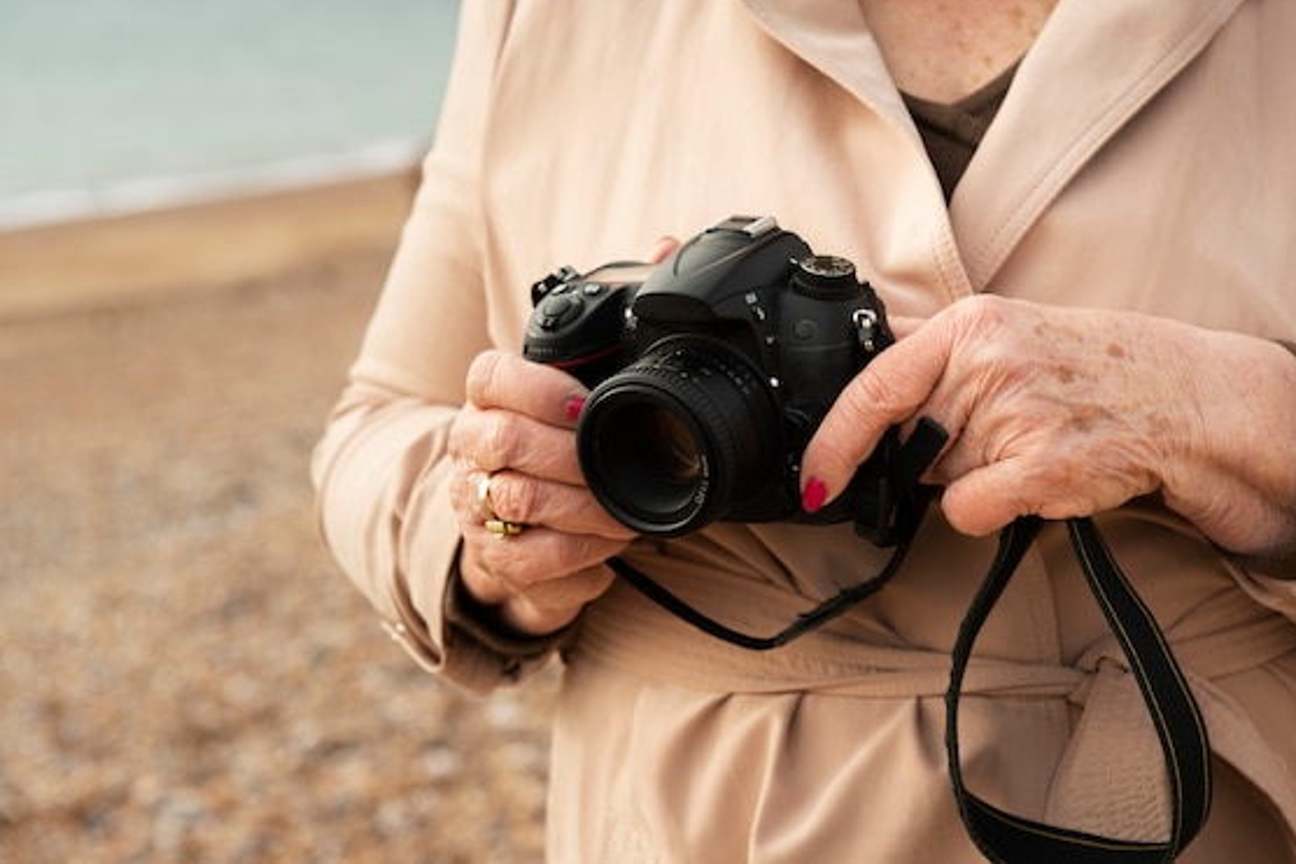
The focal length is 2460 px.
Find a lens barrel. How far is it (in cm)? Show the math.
Pixel: (679, 436)
Edge pixels: (593, 490), (765, 385)
Apparent size = √((765 − 593)² + (490 − 385)²) = 202 px
True size ≈ 7.3 cm
Depth = focal length × true size / apparent size = 2460 × 7.3 / 202 = 88.9 cm
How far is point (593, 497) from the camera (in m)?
0.924
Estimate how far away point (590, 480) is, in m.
0.907
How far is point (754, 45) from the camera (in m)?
0.998
